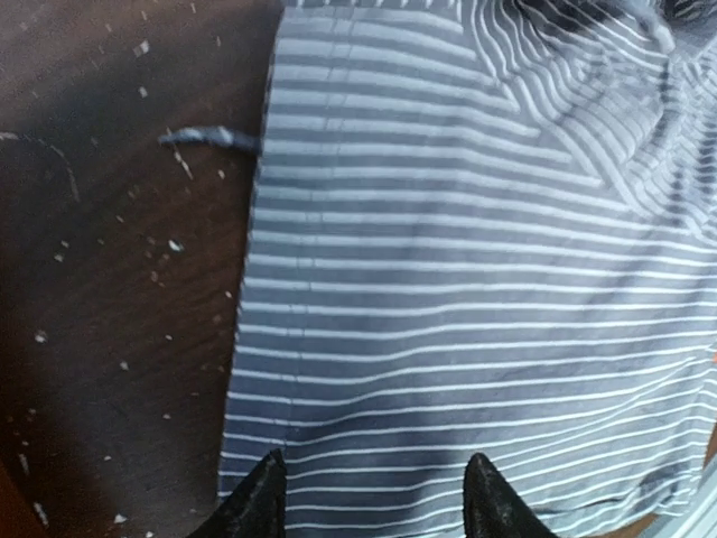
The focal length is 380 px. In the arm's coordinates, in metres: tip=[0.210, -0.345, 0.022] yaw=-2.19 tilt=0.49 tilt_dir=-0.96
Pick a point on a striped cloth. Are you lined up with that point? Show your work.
Striped cloth: at (482, 274)
Spot straight below the gripper: (365, 452)
Gap right in the image: about 0.036 m
Gap up in the image: about 0.054 m
Image right, in the arm's axes = (cos(yaw), sin(yaw)) = (cos(-2.19), sin(-2.19)) = (-0.580, -0.814)
Image up, in the arm's axes = (-sin(yaw), cos(yaw)) = (0.814, -0.580)
Move = gap right * image right + gap up * image up = 0.036 * (-0.580, -0.814) + 0.054 * (0.814, -0.580) = (0.023, -0.061) m
Target = tip + move = (0.210, -0.345) + (0.023, -0.061) = (0.233, -0.406) m
Length of the move = sqrt(0.023^2 + (-0.061)^2) = 0.065 m
Lined up (within 0.02 m)? 0.065 >= 0.02, so no
